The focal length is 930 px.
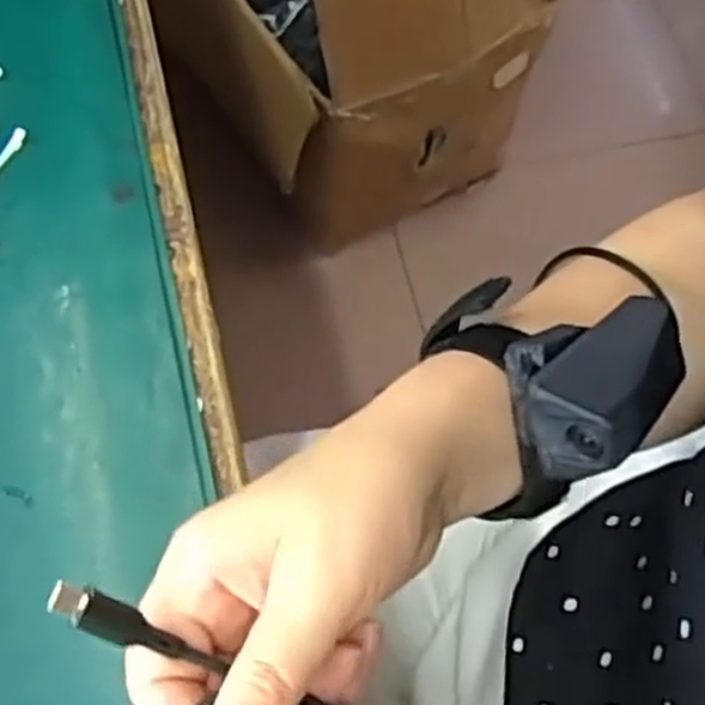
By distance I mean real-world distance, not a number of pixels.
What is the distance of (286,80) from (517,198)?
1.306ft

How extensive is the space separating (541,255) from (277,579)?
3.453ft

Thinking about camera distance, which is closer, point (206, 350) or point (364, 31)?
point (206, 350)

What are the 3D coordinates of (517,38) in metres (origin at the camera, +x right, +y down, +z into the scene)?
(0.181, -0.348, 1.031)

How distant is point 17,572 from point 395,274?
93.6cm

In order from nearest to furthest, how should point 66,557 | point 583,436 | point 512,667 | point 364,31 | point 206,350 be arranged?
point 583,436 → point 66,557 → point 206,350 → point 512,667 → point 364,31

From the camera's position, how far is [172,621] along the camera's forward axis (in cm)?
26.1

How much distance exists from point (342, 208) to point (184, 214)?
811 millimetres

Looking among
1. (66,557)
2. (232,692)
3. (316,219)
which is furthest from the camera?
(316,219)

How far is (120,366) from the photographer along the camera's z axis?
364 millimetres

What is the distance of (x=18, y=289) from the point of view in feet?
1.230

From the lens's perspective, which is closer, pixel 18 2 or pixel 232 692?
pixel 232 692

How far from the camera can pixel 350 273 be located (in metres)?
1.229

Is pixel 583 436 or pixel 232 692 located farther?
pixel 583 436

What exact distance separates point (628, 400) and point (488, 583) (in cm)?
20.1

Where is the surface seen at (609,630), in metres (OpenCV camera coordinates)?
(0.102, 0.111, 0.395)

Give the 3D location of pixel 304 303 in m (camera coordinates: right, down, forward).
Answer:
(-0.064, -0.065, 1.204)

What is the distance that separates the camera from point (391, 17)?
3.026 feet

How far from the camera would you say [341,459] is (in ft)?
0.924

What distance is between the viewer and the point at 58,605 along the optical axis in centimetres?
24.5

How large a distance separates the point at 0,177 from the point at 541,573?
305 mm

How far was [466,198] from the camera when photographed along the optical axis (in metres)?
1.267

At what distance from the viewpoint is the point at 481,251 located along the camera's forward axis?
1255mm
